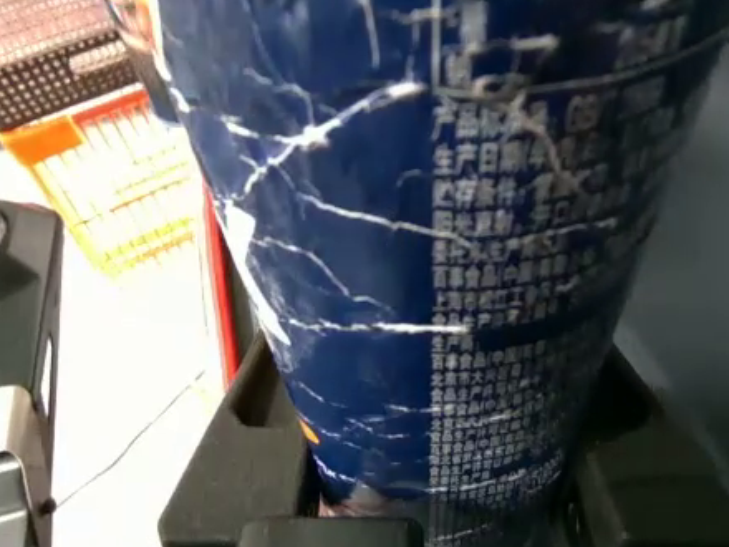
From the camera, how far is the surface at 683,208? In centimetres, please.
around 26.6 centimetres
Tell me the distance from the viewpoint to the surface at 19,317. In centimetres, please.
around 42.0 centimetres
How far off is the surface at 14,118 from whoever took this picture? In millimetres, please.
around 612 millimetres
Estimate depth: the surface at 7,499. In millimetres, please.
around 323 millimetres
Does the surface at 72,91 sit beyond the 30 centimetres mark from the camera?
yes
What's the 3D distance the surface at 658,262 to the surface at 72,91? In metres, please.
around 0.626 metres
